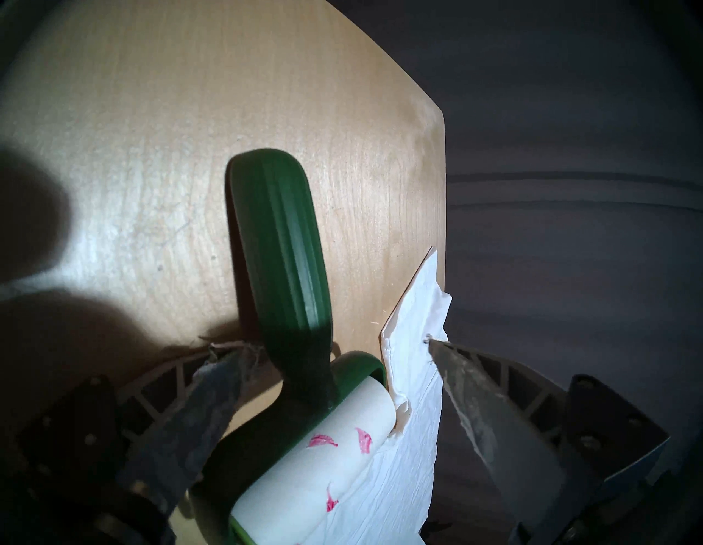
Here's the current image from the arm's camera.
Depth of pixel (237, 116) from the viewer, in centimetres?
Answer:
10.1 cm.
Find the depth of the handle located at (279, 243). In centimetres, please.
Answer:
9.1 cm.
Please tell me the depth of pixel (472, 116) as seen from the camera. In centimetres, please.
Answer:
79.0 cm.
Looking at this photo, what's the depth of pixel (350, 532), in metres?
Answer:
0.221 m.
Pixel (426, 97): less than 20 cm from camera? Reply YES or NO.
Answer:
NO.
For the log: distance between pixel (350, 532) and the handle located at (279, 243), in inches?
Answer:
11.8 in.
